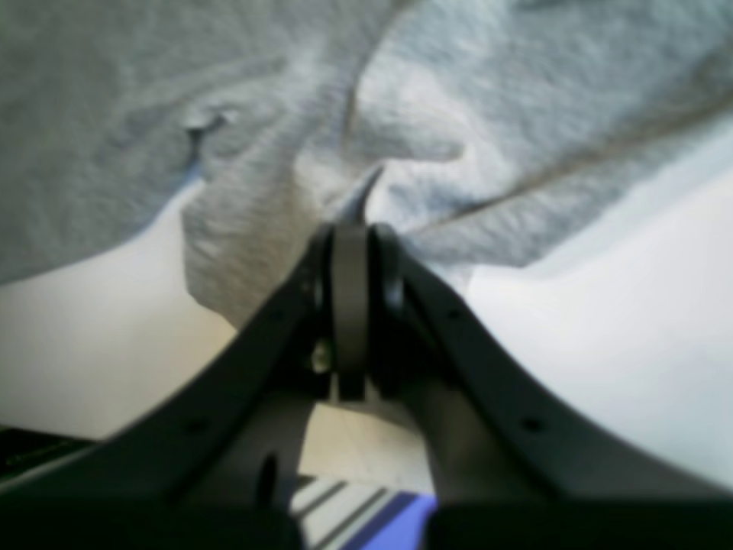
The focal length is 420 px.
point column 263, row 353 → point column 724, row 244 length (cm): 10.2
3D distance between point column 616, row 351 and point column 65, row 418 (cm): 34.1
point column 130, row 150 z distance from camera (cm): 21.7
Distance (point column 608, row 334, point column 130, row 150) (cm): 23.0
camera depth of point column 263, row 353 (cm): 7.3
